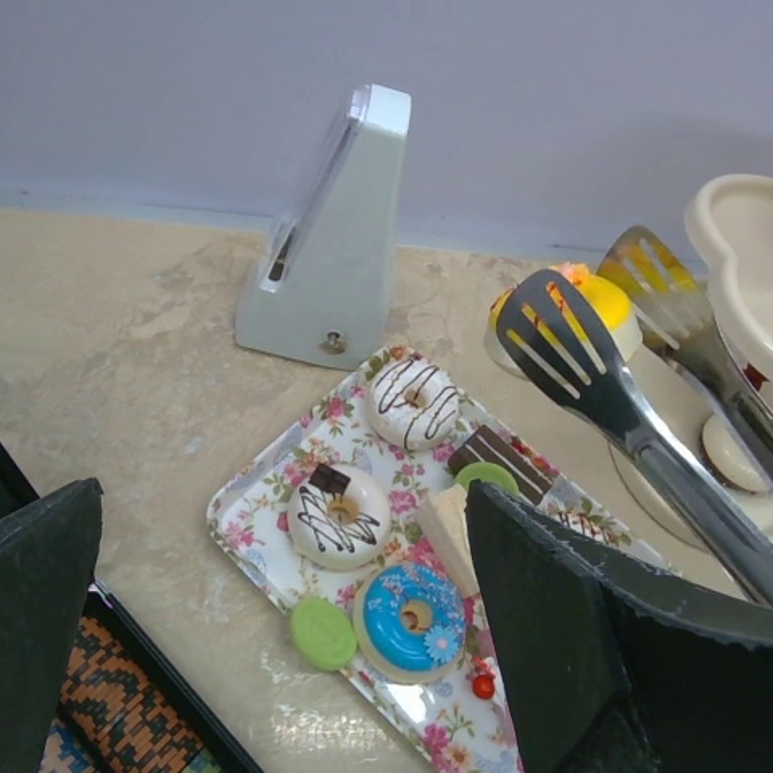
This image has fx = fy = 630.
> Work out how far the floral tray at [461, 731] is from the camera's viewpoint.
37.2 centimeters
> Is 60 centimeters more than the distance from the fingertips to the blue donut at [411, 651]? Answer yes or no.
Yes
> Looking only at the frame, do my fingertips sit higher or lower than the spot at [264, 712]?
Higher
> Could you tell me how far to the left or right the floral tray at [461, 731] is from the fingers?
Right: 9.5 centimeters
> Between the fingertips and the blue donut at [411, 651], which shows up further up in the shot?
The fingertips
